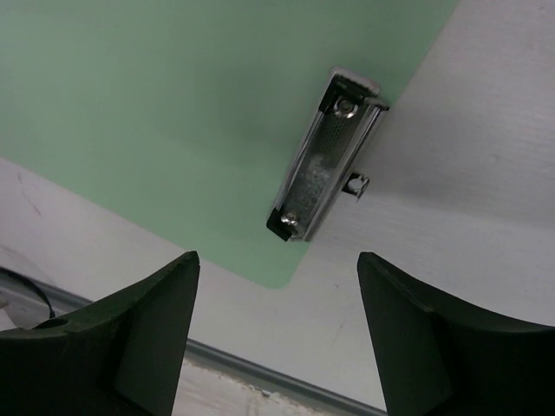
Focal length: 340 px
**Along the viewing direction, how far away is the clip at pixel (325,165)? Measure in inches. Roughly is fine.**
About 7 in.

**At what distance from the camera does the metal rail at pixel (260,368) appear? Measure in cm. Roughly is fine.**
About 32 cm.

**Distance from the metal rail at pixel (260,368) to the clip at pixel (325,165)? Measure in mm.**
About 234 mm.

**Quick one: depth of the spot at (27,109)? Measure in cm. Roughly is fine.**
About 21 cm.

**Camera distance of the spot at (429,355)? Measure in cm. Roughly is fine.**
About 8 cm.

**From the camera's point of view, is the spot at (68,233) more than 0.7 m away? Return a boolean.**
False

